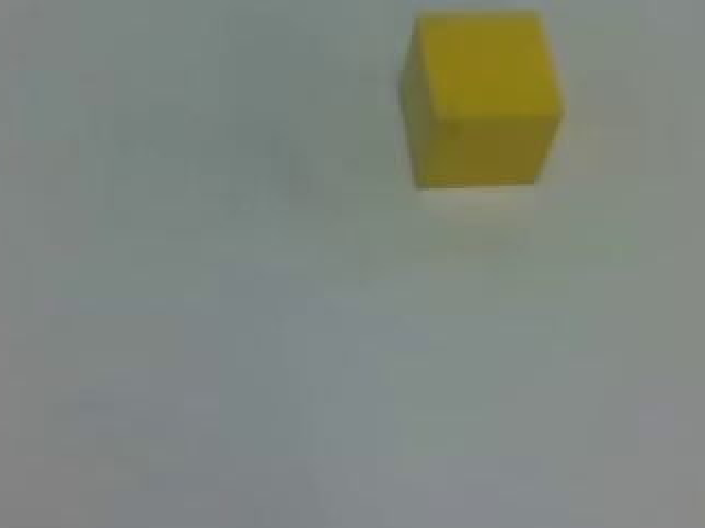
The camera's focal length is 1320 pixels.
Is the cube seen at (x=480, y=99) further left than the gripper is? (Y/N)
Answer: N
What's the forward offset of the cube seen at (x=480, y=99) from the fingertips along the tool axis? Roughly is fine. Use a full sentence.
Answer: The forward distance from the fingertips along the gripper's axis to the cube seen at (x=480, y=99) is 10 in.
